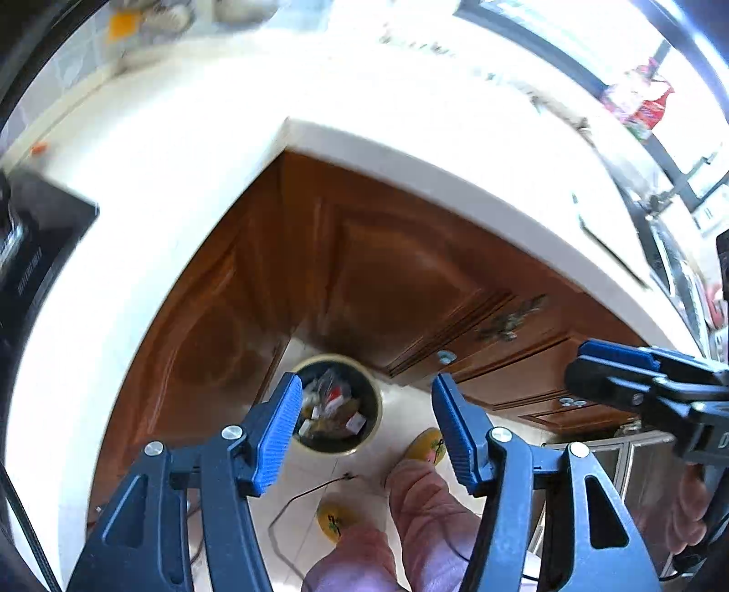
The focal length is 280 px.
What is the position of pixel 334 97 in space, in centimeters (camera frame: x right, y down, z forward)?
(-2.8, -20.7, 21.9)

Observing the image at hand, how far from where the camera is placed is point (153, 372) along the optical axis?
202mm

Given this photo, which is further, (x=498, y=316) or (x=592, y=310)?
(x=498, y=316)

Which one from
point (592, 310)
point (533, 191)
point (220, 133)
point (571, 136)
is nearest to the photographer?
point (220, 133)

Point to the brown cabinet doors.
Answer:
(388, 272)

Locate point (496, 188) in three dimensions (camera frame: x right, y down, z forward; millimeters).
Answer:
(113, -102, 205)

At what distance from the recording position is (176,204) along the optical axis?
0.140 meters

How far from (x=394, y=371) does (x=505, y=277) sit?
1.683ft

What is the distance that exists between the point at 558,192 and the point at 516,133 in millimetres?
111

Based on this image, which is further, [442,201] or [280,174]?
[280,174]

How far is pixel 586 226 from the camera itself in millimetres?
207

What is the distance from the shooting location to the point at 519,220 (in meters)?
0.220

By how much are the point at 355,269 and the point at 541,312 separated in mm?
271

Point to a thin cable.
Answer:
(309, 491)

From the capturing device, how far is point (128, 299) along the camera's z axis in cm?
12.7

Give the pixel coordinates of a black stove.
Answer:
[36,254]

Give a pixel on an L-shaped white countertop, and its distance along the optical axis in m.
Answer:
(411, 114), 0.224 m

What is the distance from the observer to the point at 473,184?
8.31 inches

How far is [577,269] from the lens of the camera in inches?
9.14

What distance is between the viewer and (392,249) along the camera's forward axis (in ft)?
1.115

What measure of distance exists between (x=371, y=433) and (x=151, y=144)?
2.076 ft

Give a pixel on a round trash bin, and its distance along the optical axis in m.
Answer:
[337, 452], 0.557 m
